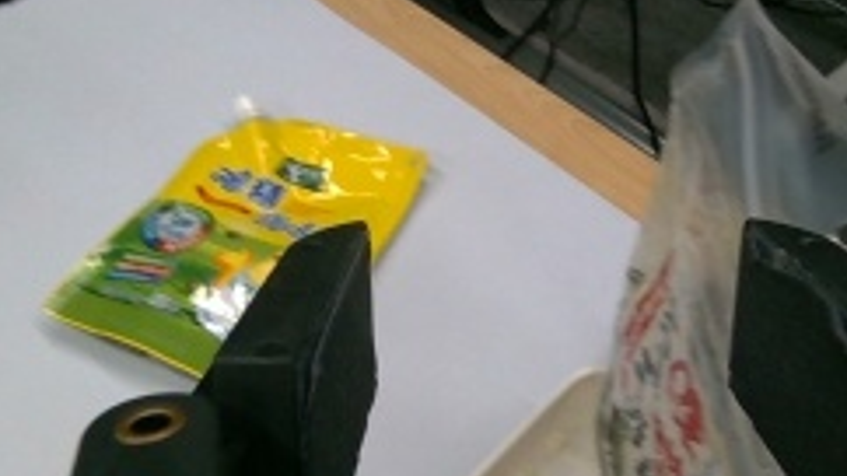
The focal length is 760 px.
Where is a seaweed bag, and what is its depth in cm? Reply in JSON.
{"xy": [285, 180], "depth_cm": 50.5}
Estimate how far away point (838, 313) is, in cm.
7.7
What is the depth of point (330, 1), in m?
0.663
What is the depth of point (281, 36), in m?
0.612
